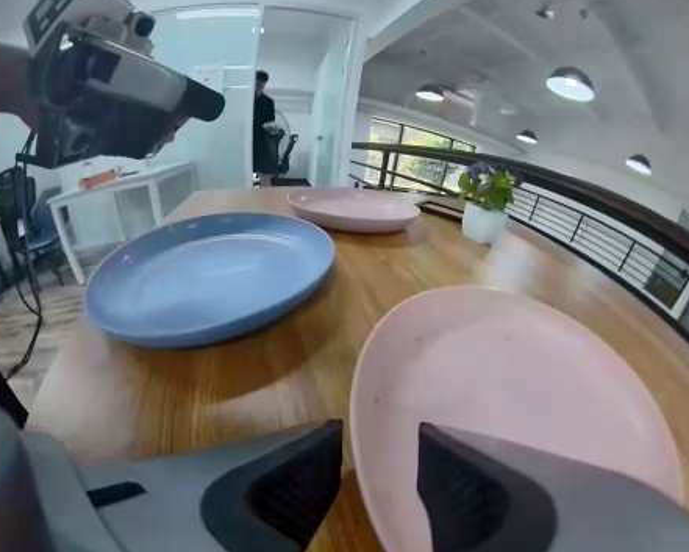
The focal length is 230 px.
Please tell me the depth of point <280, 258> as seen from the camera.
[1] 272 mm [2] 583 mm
1
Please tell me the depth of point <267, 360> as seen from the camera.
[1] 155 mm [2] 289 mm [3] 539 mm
1
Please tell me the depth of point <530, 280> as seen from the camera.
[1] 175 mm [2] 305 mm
2
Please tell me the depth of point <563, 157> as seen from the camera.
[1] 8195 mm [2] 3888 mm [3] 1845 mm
2
